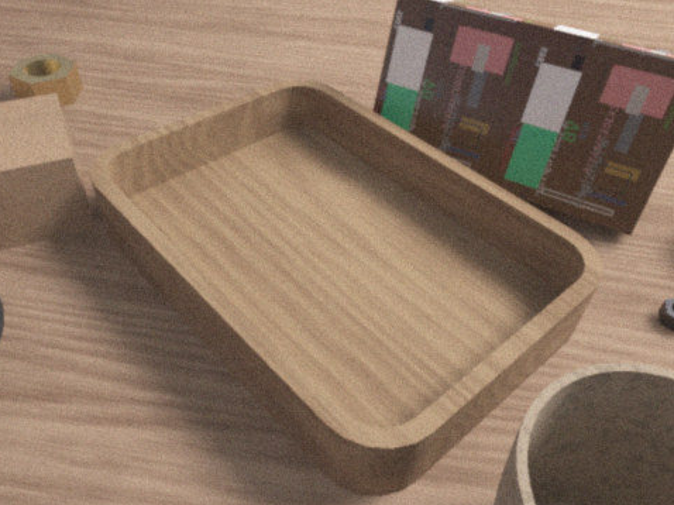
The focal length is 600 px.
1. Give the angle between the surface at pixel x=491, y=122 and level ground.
roughly 73°
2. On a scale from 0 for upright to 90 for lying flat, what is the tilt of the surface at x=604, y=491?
roughly 9°
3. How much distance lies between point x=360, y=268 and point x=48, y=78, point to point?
roughly 257mm
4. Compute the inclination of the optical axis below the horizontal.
roughly 44°
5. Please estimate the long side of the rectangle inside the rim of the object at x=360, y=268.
roughly 207mm
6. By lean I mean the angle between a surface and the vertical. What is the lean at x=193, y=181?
roughly 90°
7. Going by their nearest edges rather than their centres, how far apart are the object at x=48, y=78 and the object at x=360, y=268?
roughly 117mm
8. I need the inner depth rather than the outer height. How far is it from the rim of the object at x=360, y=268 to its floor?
roughly 30mm
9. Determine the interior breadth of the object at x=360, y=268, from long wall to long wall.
roughly 141mm
